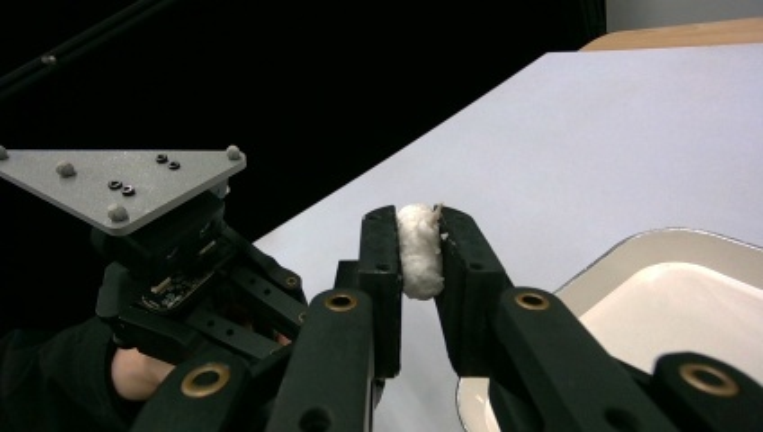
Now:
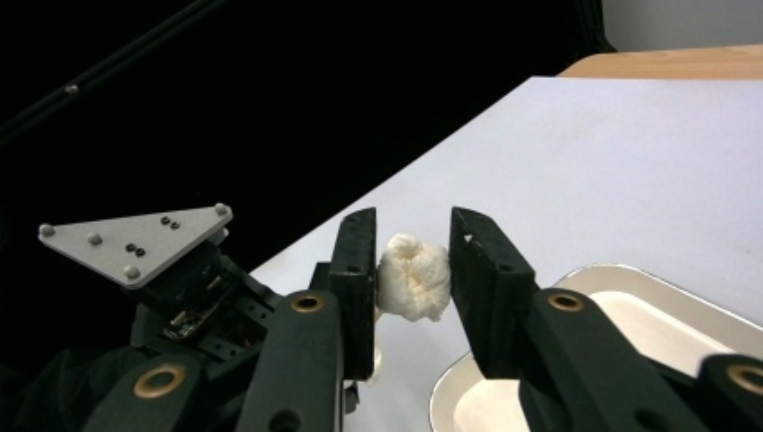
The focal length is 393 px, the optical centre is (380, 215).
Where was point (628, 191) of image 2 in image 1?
[676, 156]
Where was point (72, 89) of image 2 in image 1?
[50, 60]
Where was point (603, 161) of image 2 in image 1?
[641, 127]
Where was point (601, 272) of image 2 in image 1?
[662, 238]
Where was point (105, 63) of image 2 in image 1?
[88, 33]
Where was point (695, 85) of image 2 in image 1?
[742, 48]
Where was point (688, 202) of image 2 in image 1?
[755, 164]
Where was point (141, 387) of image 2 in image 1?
on the gripper
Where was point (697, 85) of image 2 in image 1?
[745, 48]
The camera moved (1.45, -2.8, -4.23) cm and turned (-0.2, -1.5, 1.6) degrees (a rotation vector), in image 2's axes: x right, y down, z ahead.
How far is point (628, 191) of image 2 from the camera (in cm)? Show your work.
In image 1: (676, 156)
Lens distortion: small
Corrected for the turn = (676, 156) rotated by (0.2, 1.5, -1.6) degrees = (691, 145)
Parallax in x = 691 - 628 = 63 px
Pixels from centre = 691 - 380 = 311 px
Depth = (focal length * move right - pixels from centre * move ahead) / parallax = (393 * 1.45 - 311 * (-4.23)) / 63 = (569.85 - (-1315.53)) / 63 = 1885.38 / 63 = 29.9 cm
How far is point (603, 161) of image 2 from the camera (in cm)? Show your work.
In image 1: (641, 127)
Lens distortion: small
Corrected for the turn = (641, 127) rotated by (0.2, 1.5, -1.6) degrees = (654, 116)
Parallax in x = 654 - 603 = 51 px
Pixels from centre = 654 - 380 = 274 px
Depth = (focal length * move right - pixels from centre * move ahead) / parallax = (393 * 1.45 - 274 * (-4.23)) / 51 = (569.85 - (-1159.02)) / 51 = 1728.87 / 51 = 33.9 cm
